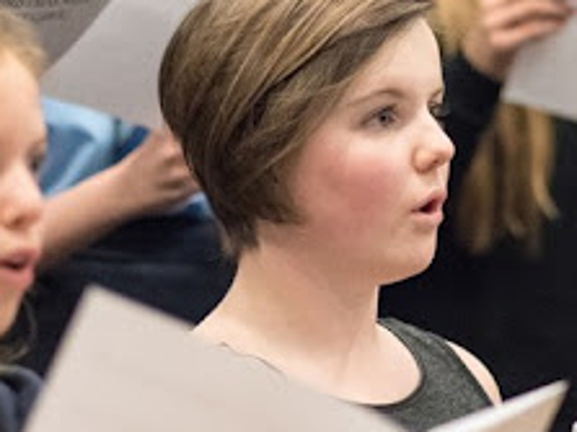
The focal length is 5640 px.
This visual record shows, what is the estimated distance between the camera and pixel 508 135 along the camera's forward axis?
768 centimetres

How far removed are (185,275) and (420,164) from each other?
4.69 ft

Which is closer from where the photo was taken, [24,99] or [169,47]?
[24,99]

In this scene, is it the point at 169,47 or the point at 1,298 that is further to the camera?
the point at 169,47

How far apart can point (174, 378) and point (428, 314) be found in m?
3.62

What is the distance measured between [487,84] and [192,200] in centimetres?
55

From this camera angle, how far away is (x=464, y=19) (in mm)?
7546

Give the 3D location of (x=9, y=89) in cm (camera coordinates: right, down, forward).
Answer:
(-22, -10, 451)

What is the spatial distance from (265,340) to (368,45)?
0.30 meters

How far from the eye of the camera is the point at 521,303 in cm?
755

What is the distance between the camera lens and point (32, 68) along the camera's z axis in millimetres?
4658

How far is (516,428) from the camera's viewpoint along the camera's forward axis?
13.8ft

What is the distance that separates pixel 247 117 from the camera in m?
5.42

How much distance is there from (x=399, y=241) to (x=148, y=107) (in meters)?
1.10

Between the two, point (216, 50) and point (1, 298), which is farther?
point (216, 50)

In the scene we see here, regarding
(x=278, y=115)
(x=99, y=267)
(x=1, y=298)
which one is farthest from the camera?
(x=99, y=267)

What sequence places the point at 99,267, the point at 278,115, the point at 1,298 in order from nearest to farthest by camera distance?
the point at 1,298 → the point at 278,115 → the point at 99,267

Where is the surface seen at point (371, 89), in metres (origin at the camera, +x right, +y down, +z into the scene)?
(0.08, -0.12, 5.43)

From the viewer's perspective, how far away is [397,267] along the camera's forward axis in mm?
5430

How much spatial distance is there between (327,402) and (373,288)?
1.61 m

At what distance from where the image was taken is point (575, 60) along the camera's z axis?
7.36 meters

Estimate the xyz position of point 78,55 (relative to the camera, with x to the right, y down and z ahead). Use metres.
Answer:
(-0.24, -0.18, 6.38)

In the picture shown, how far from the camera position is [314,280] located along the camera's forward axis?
5458mm
